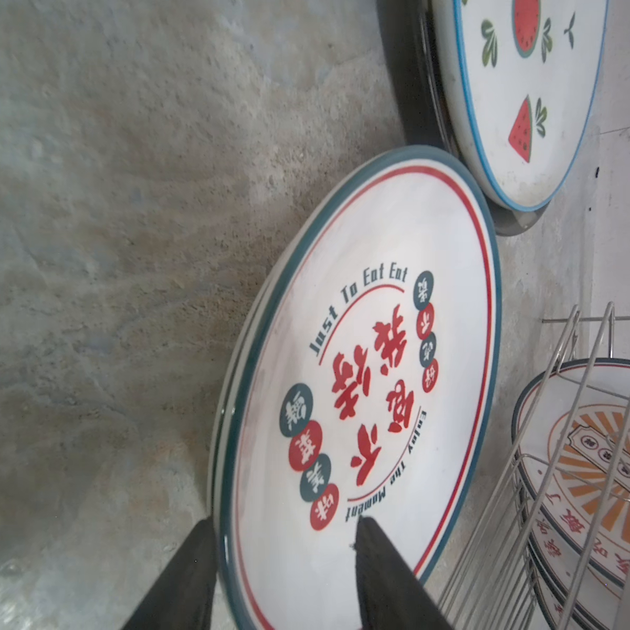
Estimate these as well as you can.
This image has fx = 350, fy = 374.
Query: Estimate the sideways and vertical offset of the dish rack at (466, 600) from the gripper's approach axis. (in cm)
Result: Right 17.7 cm, down 27.6 cm.
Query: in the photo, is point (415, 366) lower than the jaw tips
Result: No.
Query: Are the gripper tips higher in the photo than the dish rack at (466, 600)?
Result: Yes.
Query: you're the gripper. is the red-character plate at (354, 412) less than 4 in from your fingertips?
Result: Yes.
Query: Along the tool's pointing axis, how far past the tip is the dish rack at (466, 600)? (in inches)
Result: 5.2 in.
